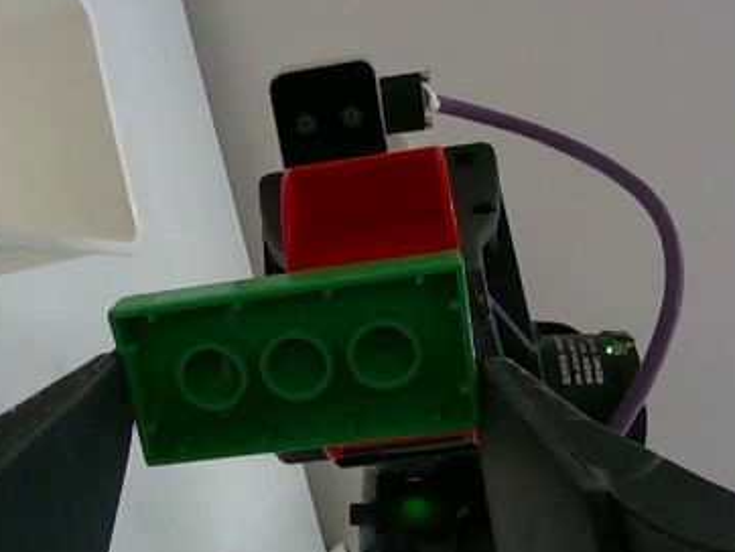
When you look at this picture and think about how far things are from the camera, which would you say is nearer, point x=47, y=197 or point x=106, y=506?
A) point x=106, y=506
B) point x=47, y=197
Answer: A)
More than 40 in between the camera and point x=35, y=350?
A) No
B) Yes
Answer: A)
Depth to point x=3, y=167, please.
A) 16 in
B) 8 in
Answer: A)
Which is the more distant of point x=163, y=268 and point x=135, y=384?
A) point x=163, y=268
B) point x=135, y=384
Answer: A)
